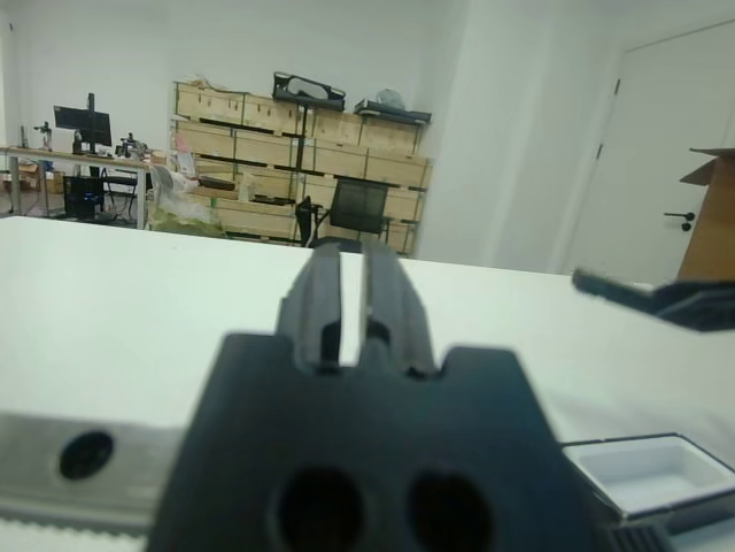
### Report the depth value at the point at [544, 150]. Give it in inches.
98.1 in from the camera.

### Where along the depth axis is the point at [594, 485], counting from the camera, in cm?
Its depth is about 17.0 cm.

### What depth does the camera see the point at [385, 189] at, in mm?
It's roughly 2534 mm from the lens.

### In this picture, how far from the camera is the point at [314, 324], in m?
About 0.075 m.

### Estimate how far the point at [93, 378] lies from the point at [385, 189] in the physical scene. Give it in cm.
About 246.6 cm.

